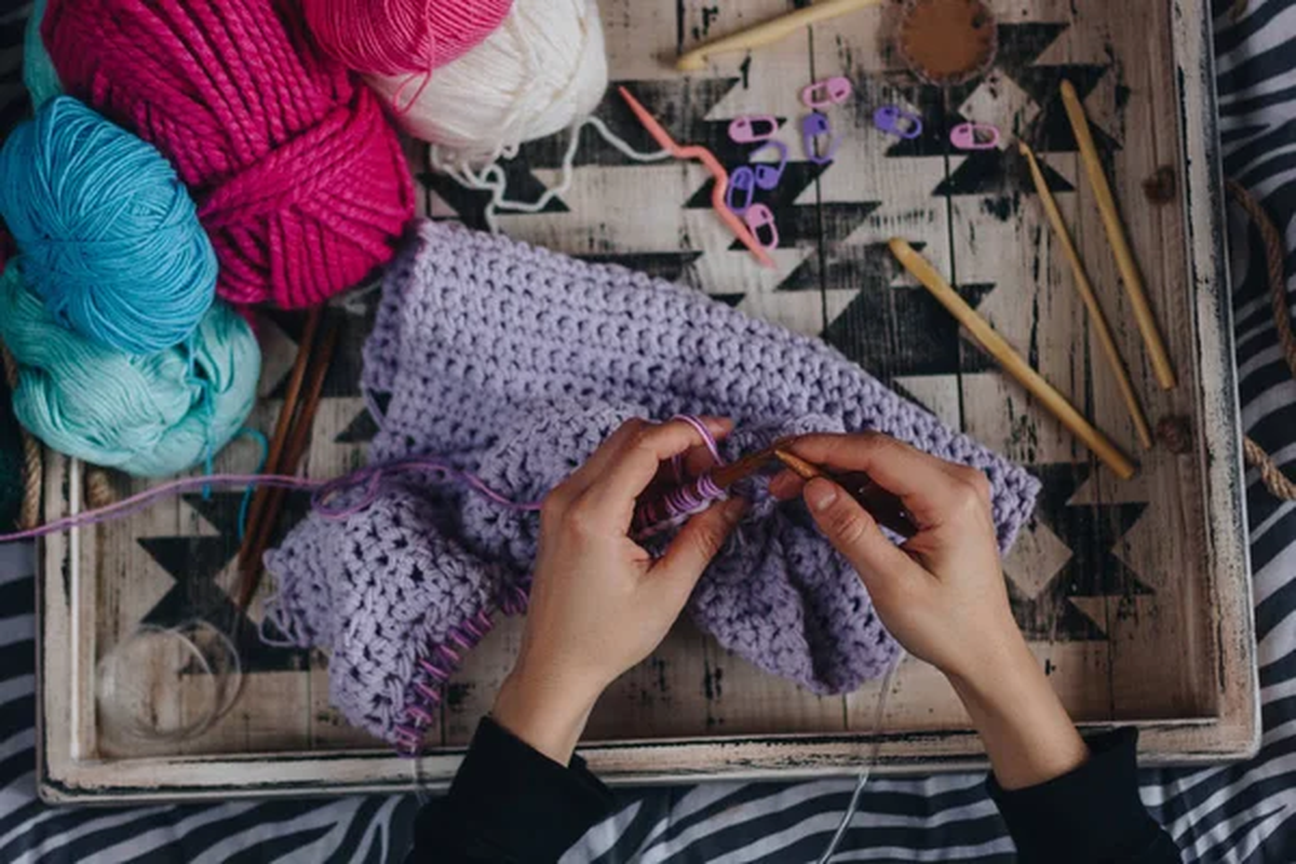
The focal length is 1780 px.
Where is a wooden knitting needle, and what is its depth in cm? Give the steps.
Position in the image: (1117, 240)
Opposite edges: (1063, 81), (1169, 387)
Size in the image = √((1169 - 1063)² + (387 - 81)²) = 324 px
Actual size ≈ 15.0 cm
Depth = focal length · actual size / size in the image = 1780 · 15.0 / 324 = 82.4 cm
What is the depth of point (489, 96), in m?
0.784
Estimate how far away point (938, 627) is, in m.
0.715
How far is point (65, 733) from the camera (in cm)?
81.7
